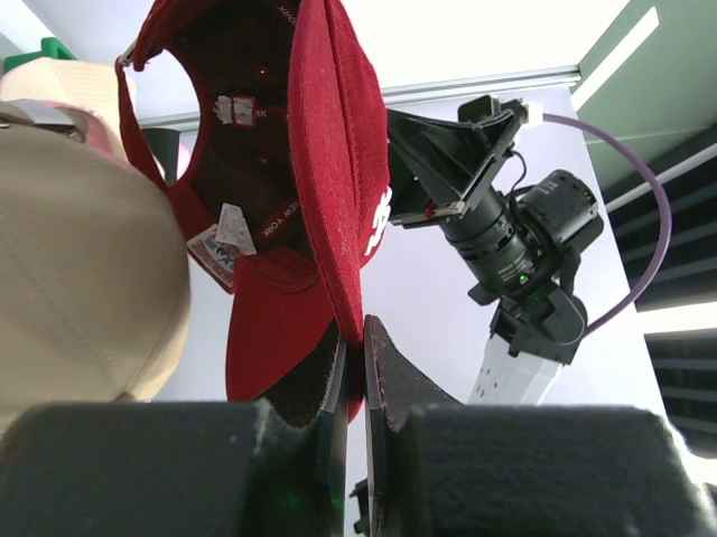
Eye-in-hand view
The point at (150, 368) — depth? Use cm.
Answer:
about 19.7 centimetres
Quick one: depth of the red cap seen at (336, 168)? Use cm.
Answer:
about 12.9 centimetres
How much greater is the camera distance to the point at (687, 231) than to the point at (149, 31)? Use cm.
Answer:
about 218.4 centimetres
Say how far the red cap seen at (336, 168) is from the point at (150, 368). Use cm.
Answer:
about 13.3 centimetres
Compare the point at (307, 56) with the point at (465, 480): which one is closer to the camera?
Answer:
the point at (465, 480)
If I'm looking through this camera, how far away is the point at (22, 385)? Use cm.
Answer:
about 15.1 centimetres
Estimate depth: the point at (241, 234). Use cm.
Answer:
about 23.4 centimetres
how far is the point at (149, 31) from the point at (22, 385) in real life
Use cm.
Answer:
about 15.0 centimetres
